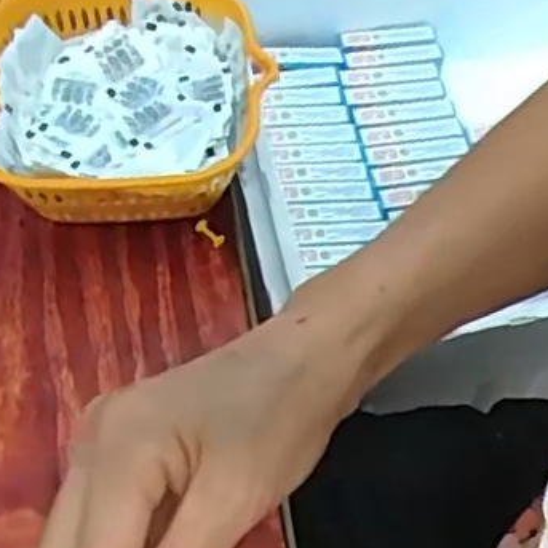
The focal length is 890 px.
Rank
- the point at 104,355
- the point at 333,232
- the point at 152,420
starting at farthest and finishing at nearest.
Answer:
the point at 333,232, the point at 104,355, the point at 152,420

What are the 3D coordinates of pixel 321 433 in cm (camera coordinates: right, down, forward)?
(1.6, 5.3, 29.4)

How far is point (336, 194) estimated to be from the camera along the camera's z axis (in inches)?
29.56

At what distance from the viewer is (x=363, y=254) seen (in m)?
0.345

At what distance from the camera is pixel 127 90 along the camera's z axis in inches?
18.42

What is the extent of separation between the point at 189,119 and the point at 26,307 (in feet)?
0.402

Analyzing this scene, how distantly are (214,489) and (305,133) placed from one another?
545 mm

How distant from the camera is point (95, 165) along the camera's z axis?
0.444m

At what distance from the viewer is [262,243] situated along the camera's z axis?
1.835ft

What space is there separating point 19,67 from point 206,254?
140mm

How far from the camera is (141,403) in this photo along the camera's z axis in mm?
275

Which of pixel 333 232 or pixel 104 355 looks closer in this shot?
pixel 104 355

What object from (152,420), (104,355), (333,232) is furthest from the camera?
(333,232)

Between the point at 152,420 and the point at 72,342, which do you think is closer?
the point at 152,420

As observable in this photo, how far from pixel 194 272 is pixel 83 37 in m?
0.144

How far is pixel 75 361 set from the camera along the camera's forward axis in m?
0.415

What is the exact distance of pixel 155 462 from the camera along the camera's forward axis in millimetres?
270

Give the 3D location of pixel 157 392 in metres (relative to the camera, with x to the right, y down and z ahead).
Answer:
(-0.037, 0.037, 0.280)

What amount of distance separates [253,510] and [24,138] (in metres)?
0.258

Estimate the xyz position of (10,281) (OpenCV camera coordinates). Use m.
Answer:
(-0.130, 0.004, 0.443)

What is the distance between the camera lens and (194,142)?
44.4cm

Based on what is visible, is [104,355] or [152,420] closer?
[152,420]

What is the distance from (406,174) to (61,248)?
385 mm
